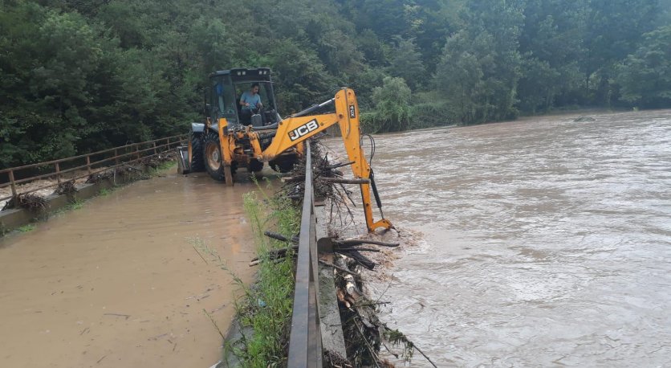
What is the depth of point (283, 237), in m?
4.822
